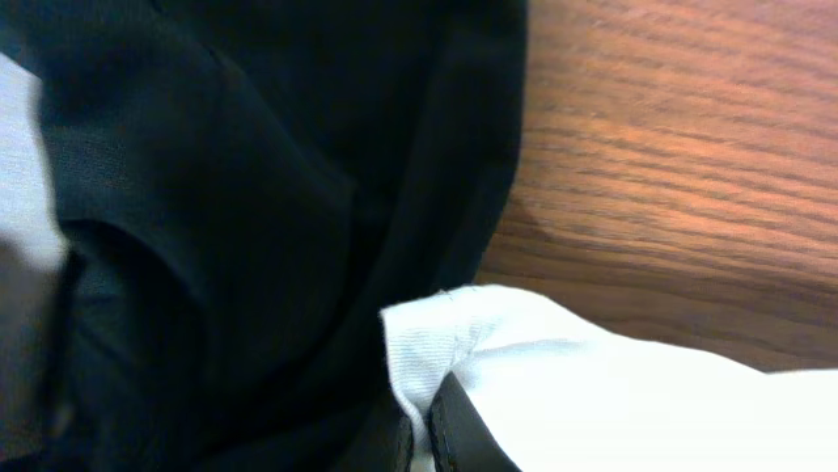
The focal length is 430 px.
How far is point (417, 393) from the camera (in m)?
0.09
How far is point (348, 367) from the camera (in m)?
0.10
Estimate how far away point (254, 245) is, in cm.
9.7
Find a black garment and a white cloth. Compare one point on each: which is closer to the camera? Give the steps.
Black garment: pixel (280, 135), depth ~ 9.8 cm
White cloth: pixel (597, 400), depth ~ 12.7 cm
Compare the depths: 9.8 < 12.7
Closer: black garment
